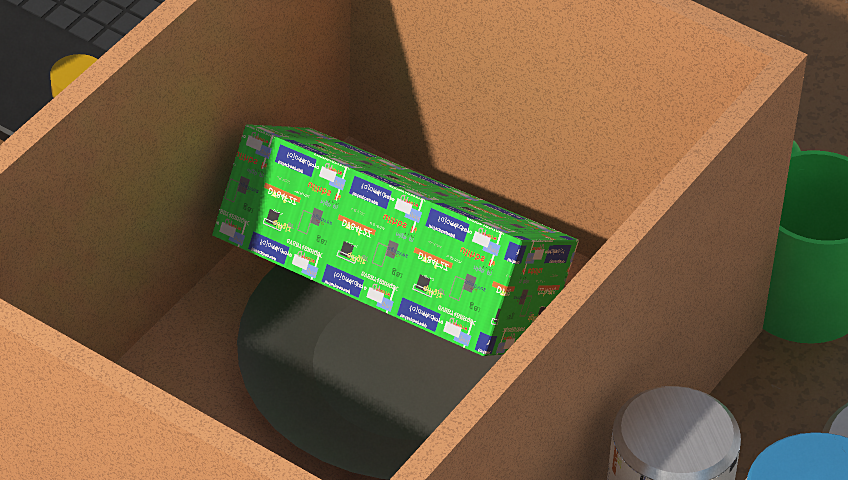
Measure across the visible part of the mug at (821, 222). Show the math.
Real size ~ 11.1 cm
Edge pixels: (803, 342), (833, 153)
Size in the image = sqrt((833 - 803)**2 + (342 - 153)**2) = 191 px
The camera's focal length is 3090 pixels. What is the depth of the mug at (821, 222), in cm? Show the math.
Distance from the camera = focal length * real size / size in the image = 3090 * 11.1 / 191 = 179.6 cm
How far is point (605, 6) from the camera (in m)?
1.69
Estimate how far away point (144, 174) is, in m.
1.69
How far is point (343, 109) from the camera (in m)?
1.88
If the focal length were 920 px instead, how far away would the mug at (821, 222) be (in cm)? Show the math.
Distance from the camera = focal length * real size / size in the image = 920 * 11.1 / 191 = 53.5 cm
